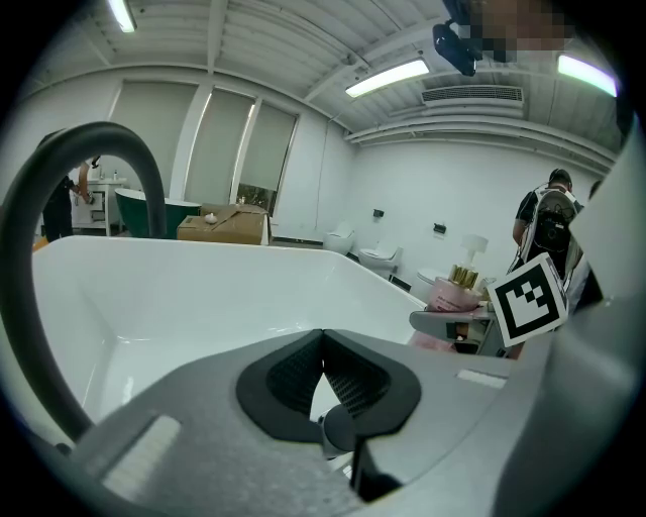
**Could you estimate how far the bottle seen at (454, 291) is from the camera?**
0.17 m

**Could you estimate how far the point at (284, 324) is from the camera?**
0.80 m

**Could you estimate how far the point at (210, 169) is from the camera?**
2.02 m

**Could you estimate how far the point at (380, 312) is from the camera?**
0.65 m

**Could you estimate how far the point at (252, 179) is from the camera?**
2.47 m

